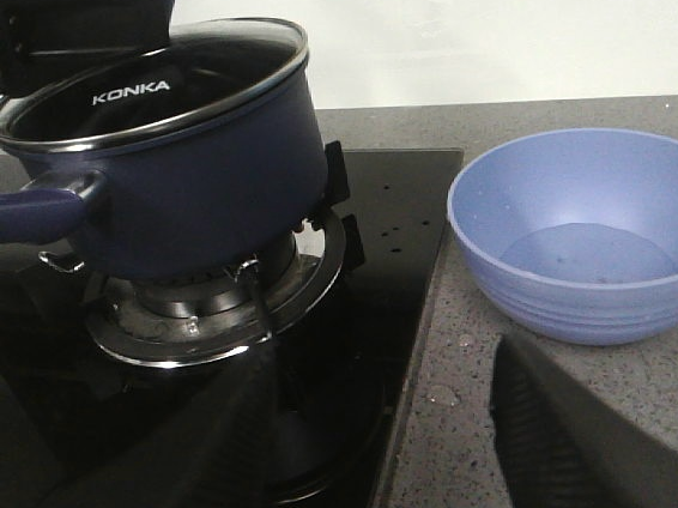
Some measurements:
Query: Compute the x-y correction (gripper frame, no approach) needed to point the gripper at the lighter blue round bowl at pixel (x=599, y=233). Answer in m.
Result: Right 0.138 meters, then down 0.070 meters.
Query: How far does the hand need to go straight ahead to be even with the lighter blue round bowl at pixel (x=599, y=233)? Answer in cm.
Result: About 24.8 centimeters.
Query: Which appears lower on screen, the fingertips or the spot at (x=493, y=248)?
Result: The fingertips.
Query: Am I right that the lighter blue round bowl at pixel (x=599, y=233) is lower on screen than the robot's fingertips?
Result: No.
